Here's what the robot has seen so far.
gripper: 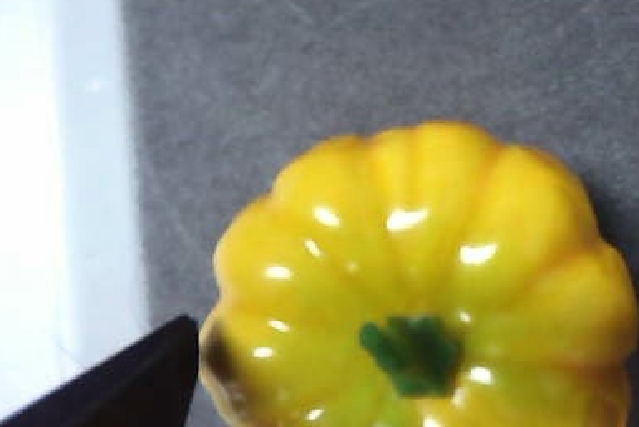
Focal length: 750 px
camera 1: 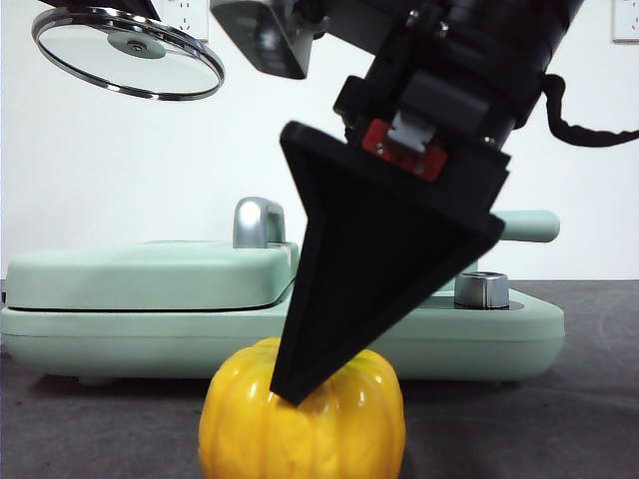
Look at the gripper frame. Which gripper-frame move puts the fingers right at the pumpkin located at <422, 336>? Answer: left 0.1 inches, then up 0.1 inches, then back 0.1 inches
